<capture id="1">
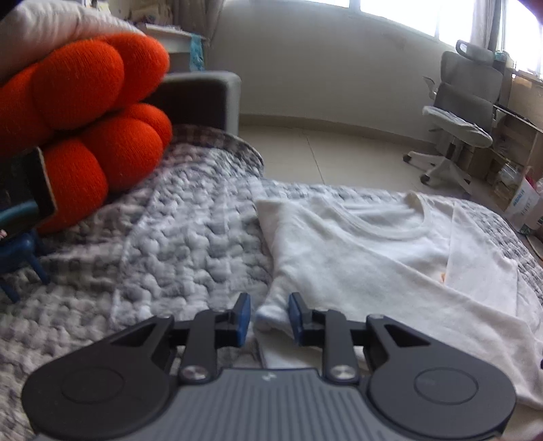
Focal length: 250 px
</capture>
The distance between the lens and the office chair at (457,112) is 123.8 cm.
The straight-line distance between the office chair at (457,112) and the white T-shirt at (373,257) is 183.6 cm.
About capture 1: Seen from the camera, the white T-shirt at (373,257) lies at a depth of 22.3 cm.
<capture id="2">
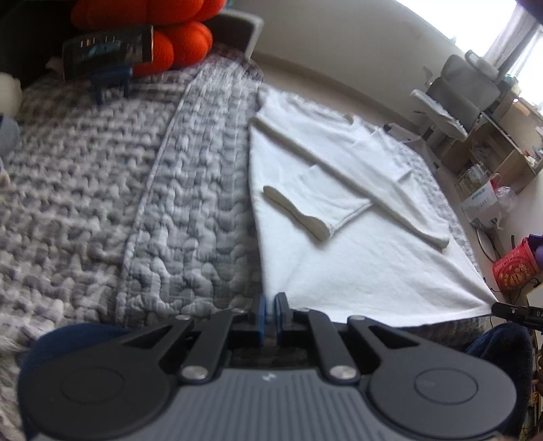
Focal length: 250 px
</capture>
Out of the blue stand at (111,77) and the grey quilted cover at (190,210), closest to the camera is the grey quilted cover.
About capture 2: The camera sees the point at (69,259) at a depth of 18.8 cm.
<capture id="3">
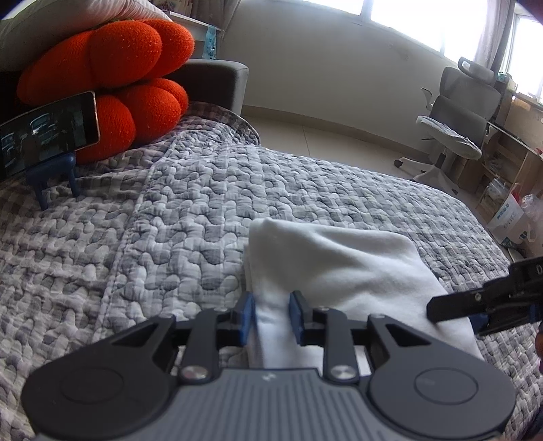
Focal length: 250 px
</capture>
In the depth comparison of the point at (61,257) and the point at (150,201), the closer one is the point at (61,257).
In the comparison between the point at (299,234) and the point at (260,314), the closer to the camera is the point at (260,314).
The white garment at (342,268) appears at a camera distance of 17.2 cm.
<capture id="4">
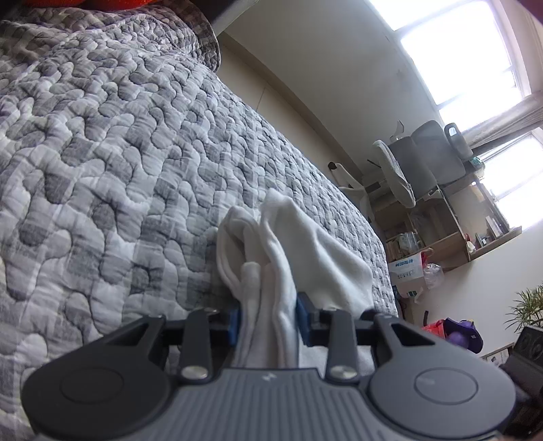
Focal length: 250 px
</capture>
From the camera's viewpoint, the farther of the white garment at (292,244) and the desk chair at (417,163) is the desk chair.
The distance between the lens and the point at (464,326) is 120.8 cm.
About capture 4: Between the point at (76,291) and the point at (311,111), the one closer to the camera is the point at (76,291).
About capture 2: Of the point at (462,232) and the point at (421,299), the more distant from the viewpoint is the point at (462,232).
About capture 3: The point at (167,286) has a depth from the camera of 18.3 cm.
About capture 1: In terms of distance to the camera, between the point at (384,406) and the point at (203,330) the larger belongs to the point at (203,330).
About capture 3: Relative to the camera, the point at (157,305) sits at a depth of 16.9 cm.
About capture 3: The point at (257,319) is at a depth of 14.9 cm.
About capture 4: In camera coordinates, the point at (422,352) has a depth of 6.2 cm.
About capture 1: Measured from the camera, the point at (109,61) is 19.8 cm away.
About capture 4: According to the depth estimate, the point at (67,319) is 8.2 cm from the camera.
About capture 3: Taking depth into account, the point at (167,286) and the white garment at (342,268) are 13.1 cm apart.
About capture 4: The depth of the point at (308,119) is 199.4 cm.
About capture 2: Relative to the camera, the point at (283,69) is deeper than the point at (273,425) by 182.4 cm.
